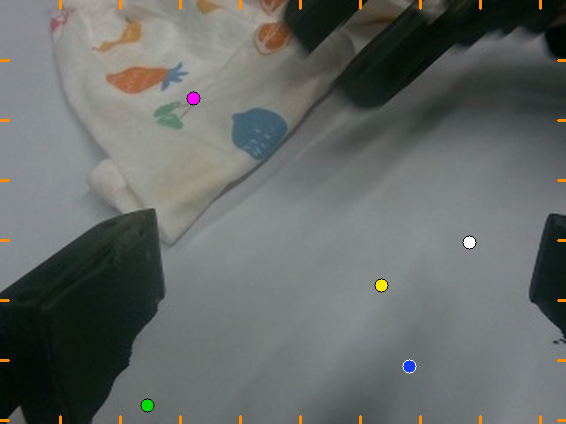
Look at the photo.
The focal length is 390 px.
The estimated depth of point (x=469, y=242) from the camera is 6.5 inches.
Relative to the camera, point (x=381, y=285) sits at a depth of 6.0 inches.
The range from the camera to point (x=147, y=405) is 4.9 inches.
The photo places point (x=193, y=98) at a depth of 8.5 inches.
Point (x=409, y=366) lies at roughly 5.2 inches from the camera.
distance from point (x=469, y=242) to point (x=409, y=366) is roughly 2.6 inches
